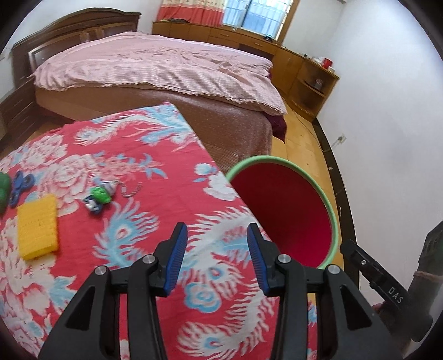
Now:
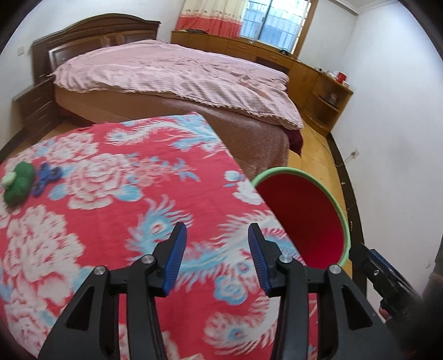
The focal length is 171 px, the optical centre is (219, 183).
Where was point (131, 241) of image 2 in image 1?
[98, 248]
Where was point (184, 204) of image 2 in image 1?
[149, 205]
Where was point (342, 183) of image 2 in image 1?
[329, 168]
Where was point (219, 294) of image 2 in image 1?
[190, 302]
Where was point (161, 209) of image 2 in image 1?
[126, 212]
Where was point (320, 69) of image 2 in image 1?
[305, 55]
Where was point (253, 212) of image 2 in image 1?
[226, 209]
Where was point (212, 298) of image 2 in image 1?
[183, 307]
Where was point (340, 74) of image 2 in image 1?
[325, 60]
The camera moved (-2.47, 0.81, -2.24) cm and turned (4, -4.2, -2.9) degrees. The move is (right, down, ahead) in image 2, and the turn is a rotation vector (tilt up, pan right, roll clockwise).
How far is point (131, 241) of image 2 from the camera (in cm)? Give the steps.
Match in image 1: (98, 248)
Lens distortion: too large to triangulate
Depth ≈ 16.6 cm
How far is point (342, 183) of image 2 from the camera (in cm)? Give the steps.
Match in image 1: (329, 168)
Lens distortion: too large to triangulate
Depth ≈ 132.3 cm
